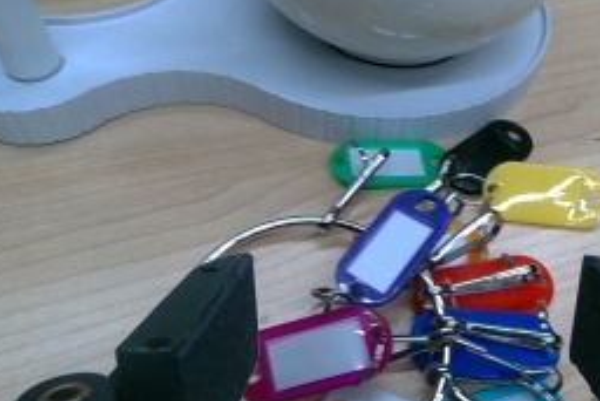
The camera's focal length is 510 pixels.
the smooth white stand depth: 8.0 inches
width across the glossy plastic tags: 0.8 inches
